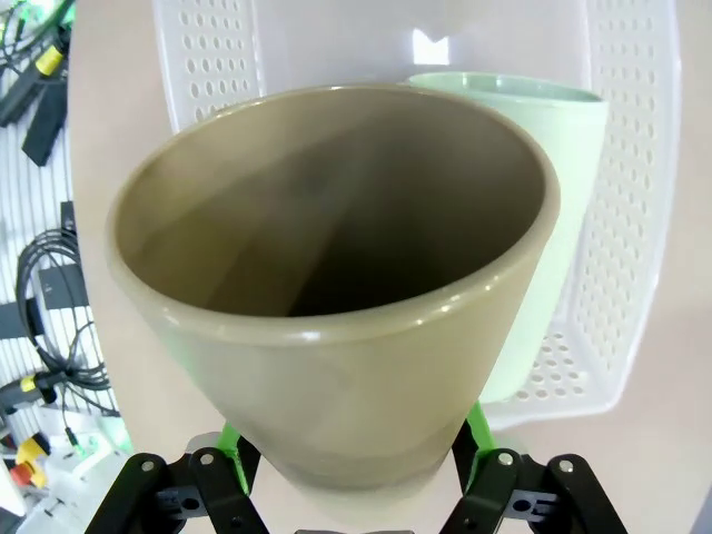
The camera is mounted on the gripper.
- Length of the straight line joining the point at (385, 25) and the mint cup at pixel (569, 172)? (Unit: inches) Digits only.
= 6.8
- Find the real distance, not the image one, between the point at (272, 40) and the point at (686, 147). (Unit: inches) Digits only.
= 12.2
- Straight-line distance, the point at (666, 38) to the point at (570, 140)? (Unit: inches) Digits only.
= 3.0
- Quick one: the point at (99, 159) nearer the lens than the point at (570, 140)? Return a boolean.
= False
- Which is nearest the camera out of the point at (686, 147) and the mint cup at pixel (569, 172)?
= mint cup at pixel (569, 172)
- The point at (654, 99) vs the point at (666, 38), which is nearer the lens?
= point at (666, 38)
- Work out how far the point at (272, 40) is from the camera's viewpoint. (Unit: inches) Digits only.
= 9.4
